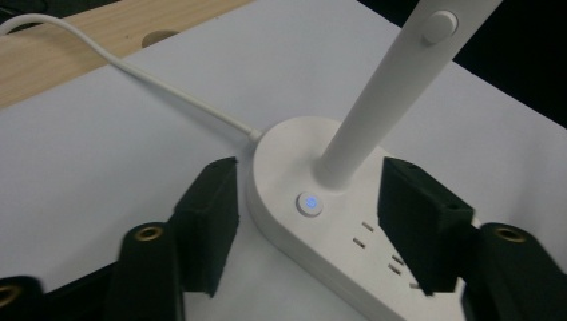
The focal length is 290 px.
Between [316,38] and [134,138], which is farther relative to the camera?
[316,38]

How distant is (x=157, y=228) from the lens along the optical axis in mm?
68

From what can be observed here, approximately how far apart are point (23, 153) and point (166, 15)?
209 millimetres

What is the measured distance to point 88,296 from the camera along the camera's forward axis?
2.45 inches

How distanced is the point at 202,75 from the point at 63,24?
130mm

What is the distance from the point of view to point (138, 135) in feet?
0.678

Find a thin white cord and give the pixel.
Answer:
(166, 86)

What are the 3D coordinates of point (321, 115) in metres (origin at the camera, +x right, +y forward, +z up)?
(0.034, 0.263, 0.041)

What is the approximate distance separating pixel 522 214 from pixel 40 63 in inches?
17.25

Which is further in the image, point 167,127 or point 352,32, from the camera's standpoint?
point 352,32

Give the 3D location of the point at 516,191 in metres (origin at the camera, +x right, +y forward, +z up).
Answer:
(0.217, 0.268, -0.029)

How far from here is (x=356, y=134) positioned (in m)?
0.145

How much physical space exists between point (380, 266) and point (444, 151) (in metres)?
0.163

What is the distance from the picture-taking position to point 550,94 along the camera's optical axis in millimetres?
439

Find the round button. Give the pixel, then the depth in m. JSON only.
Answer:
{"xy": [308, 203], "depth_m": 0.171}

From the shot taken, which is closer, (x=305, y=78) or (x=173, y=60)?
(x=173, y=60)

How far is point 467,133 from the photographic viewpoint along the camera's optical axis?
0.298m

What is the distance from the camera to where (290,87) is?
27.2 cm

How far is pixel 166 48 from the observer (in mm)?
262
